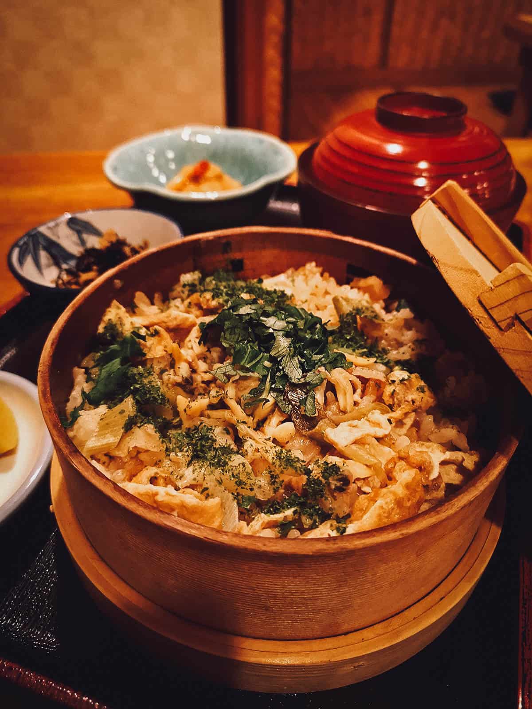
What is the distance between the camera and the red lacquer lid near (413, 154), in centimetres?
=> 30.9 cm
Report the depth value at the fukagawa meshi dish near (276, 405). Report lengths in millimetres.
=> 234 mm
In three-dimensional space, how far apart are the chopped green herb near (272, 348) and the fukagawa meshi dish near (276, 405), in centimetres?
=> 2.4 cm
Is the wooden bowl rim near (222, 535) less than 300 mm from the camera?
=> yep
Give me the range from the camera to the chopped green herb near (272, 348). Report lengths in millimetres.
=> 247 mm
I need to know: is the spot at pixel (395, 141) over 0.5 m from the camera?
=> nope
